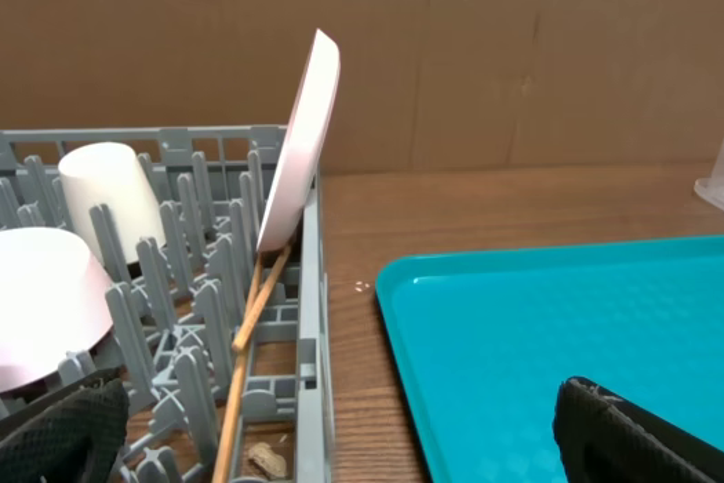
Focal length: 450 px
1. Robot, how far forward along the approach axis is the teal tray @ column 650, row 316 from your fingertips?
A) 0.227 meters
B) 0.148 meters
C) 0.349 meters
A
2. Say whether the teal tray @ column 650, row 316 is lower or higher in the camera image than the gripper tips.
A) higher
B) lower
A
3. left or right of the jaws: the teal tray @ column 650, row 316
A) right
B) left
A
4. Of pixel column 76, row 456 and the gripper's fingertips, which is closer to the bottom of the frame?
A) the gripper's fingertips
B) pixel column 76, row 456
B
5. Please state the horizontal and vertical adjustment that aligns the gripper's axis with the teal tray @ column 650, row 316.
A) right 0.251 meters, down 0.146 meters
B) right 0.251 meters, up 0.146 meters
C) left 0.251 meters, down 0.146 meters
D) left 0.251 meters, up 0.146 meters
A
